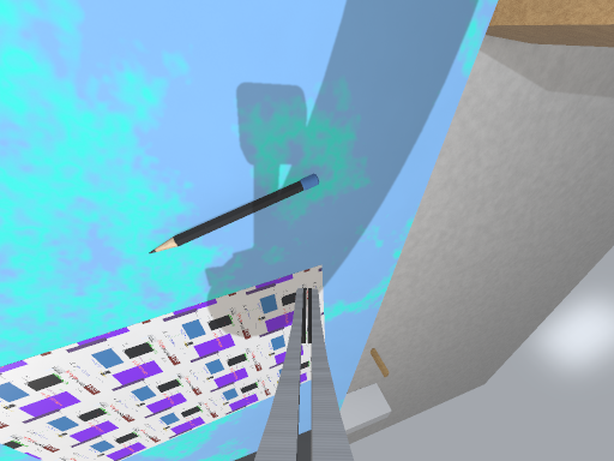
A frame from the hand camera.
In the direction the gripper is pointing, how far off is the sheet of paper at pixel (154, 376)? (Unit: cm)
5.6 cm.
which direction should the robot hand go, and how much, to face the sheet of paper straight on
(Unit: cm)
Left: 14.2 cm, then down: 15.9 cm.
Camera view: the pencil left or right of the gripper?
Left.
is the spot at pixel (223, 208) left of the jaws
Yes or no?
Yes.
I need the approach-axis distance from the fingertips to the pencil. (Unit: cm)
6.9 cm.
